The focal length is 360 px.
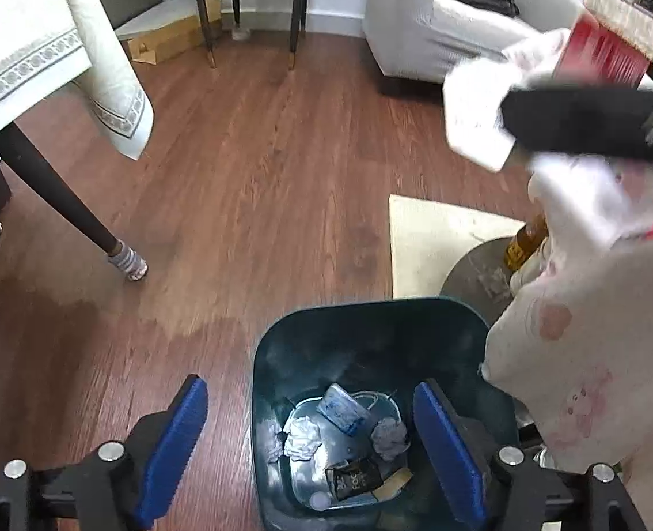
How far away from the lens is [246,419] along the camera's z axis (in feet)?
1.661

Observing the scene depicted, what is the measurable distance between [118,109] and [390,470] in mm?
615

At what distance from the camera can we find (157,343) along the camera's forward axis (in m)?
0.556

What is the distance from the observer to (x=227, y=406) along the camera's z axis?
1.685 feet

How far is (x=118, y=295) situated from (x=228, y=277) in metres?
0.226

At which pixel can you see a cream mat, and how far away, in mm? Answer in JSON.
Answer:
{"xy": [432, 243], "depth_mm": 732}

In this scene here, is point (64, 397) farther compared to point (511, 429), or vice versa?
point (64, 397)

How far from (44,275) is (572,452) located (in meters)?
0.917

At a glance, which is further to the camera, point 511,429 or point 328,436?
point 328,436

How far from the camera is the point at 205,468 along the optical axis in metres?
0.453

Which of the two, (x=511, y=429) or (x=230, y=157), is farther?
(x=230, y=157)

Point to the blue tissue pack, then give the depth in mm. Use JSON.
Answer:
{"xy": [343, 414], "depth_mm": 492}

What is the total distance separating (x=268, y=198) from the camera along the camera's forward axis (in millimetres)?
762

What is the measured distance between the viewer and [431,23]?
0.789m

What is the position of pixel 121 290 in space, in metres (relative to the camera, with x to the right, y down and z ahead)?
(-0.398, 0.043, 0.604)

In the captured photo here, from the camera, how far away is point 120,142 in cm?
36.9

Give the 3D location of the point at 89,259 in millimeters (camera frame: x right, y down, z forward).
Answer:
(-505, -21, 635)

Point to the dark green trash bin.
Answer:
[271, 490]

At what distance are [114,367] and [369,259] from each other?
0.522m

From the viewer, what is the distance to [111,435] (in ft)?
1.493

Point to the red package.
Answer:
[599, 52]
